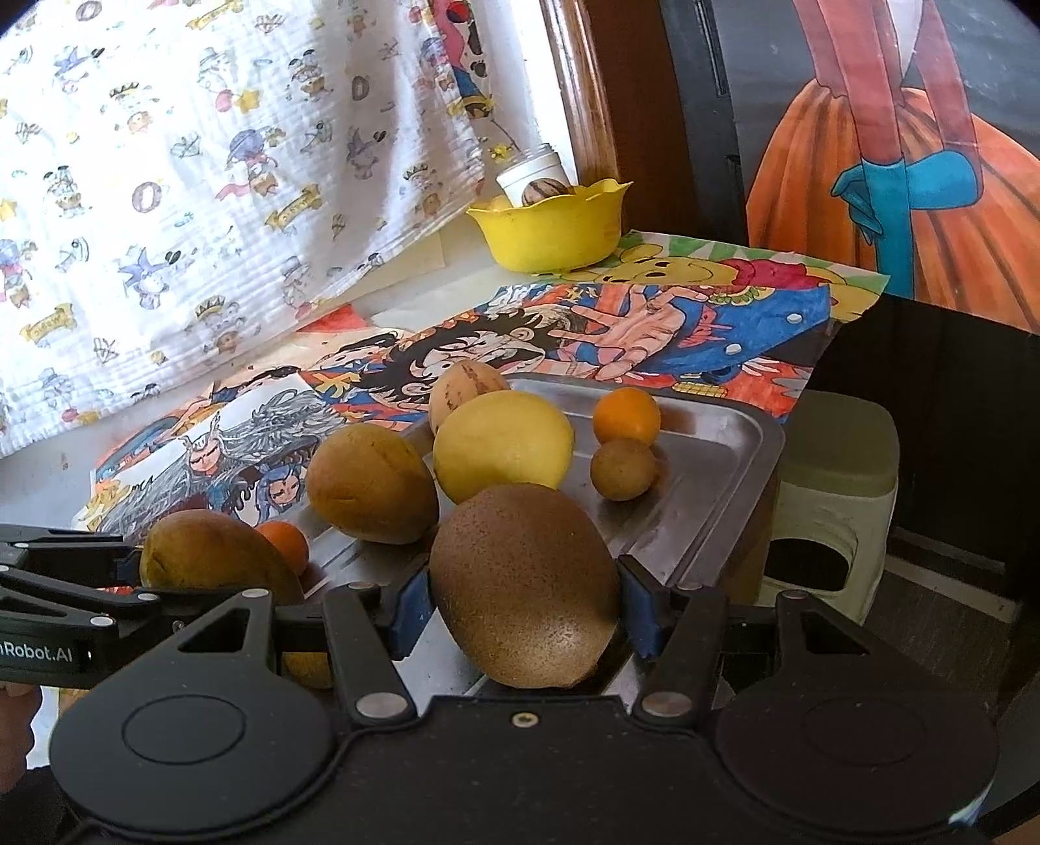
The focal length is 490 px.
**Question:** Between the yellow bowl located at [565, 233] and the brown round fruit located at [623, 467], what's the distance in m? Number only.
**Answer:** 0.404

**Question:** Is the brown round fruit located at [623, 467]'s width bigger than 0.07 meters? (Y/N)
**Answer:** N

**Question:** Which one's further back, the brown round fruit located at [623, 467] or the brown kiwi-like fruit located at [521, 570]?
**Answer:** brown round fruit

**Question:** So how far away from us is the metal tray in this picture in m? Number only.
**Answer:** 0.217

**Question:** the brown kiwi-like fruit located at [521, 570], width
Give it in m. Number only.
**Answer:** 0.047

